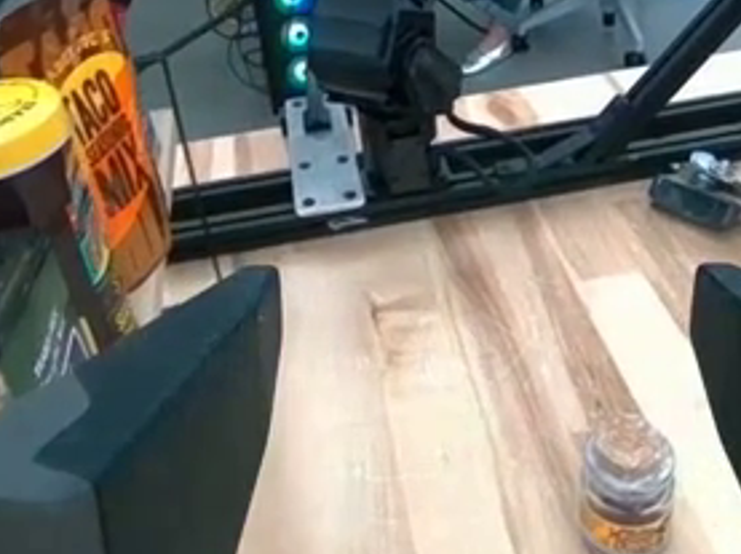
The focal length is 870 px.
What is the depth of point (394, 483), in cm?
44.3
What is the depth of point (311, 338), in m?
0.54
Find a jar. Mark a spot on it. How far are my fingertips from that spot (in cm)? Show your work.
Where the fingertips would meet: pixel (501, 311), depth ≈ 11.0 cm
Jar: pixel (624, 456), depth ≈ 36.9 cm
Ahead = object depth − fingertip depth = 36.9 − 11.0 = 25.9 cm
Right of the fingertips ≈ 7.7 cm
Down from the fingertips ≈ 10.7 cm
Distance = √(ahead² + right² + down²) = √(25.9² + 7.7² + 10.7²) = 29.1 cm
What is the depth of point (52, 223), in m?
0.27
